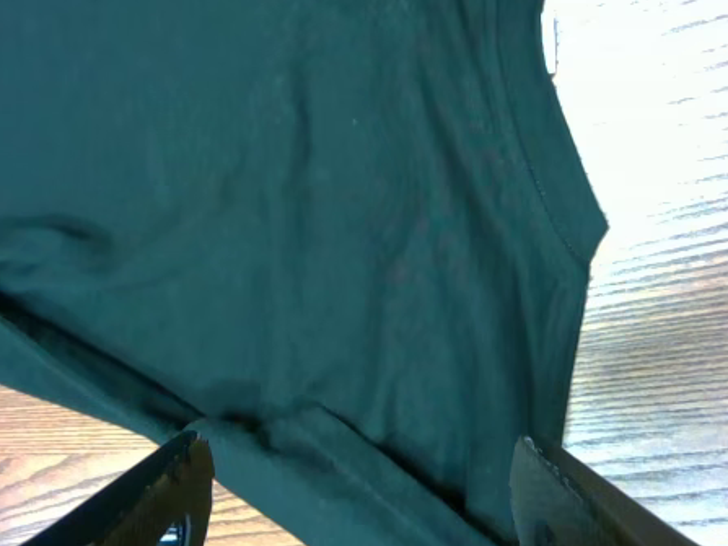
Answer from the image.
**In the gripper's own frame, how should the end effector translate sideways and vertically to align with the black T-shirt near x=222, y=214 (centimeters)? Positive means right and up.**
-8.0, -2.6

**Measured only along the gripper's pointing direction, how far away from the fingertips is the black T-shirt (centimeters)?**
21.5

